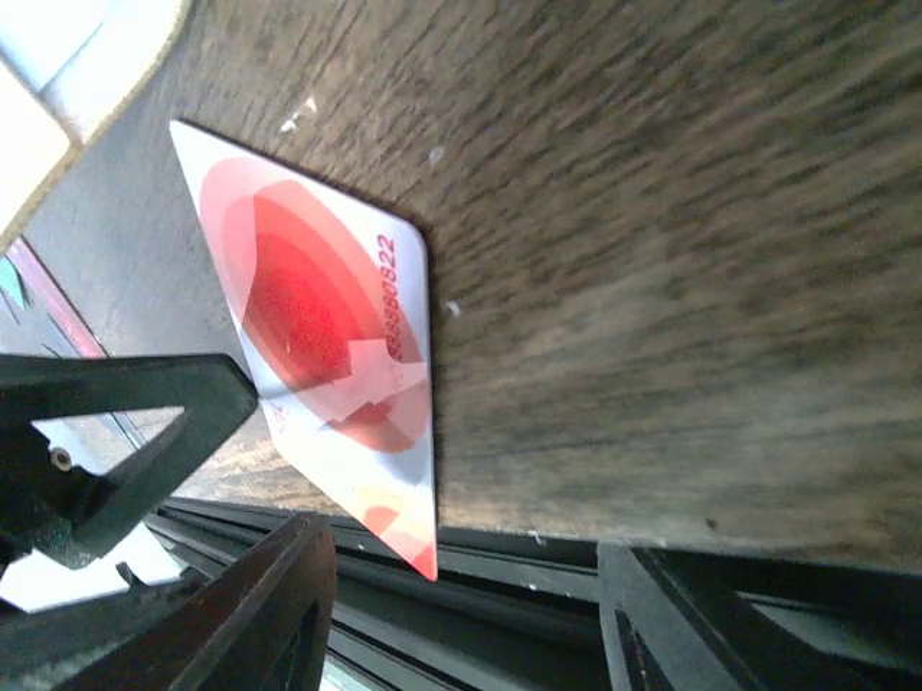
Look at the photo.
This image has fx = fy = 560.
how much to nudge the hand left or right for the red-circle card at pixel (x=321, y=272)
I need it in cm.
left 2.2

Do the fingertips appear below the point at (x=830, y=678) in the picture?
no

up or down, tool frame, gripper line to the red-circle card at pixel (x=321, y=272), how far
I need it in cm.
up 4.6

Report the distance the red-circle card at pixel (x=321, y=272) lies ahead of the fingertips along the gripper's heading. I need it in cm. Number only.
0.8

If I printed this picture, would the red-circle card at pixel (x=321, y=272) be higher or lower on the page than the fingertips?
higher

